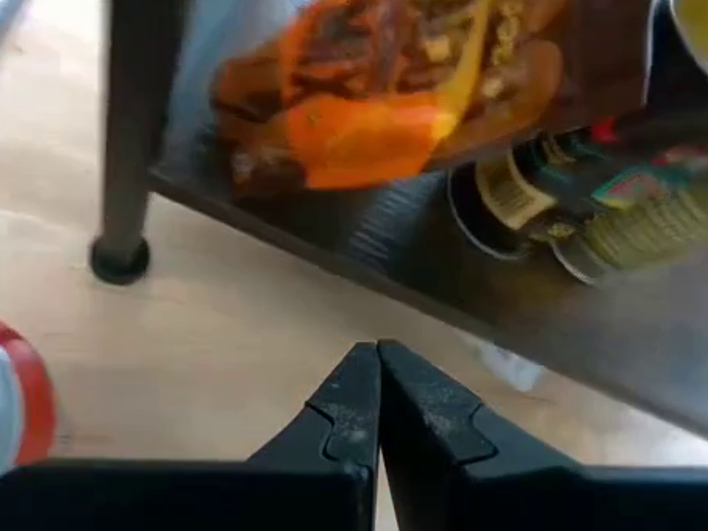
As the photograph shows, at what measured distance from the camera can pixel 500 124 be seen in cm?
12.8

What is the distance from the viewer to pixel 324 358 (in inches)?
11.24

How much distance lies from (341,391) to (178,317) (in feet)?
0.656

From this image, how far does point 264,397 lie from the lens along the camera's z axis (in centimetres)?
26.3

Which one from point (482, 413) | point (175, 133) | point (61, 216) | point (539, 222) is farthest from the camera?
point (61, 216)

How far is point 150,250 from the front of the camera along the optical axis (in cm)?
26.3

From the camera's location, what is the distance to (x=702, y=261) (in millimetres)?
273

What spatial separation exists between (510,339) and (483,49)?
0.118 meters

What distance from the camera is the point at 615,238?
199 mm

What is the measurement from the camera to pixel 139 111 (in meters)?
0.142

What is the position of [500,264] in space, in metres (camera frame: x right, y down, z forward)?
(0.060, 0.000, 0.212)

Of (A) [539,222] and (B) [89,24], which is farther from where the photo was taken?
(B) [89,24]

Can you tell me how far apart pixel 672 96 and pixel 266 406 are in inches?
8.47

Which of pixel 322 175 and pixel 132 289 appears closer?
pixel 322 175

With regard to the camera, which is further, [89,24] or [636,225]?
[89,24]

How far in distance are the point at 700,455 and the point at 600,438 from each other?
0.100 m

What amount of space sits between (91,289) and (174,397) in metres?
0.068

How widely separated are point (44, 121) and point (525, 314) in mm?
261

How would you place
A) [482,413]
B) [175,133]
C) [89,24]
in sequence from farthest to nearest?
[89,24], [175,133], [482,413]

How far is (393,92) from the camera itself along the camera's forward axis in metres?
0.128

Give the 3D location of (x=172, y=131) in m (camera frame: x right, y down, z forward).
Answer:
(-0.063, -0.046, 0.172)

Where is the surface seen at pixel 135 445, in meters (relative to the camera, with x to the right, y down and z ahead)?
(-0.103, 0.085, 0.229)

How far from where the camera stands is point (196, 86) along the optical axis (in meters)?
0.181
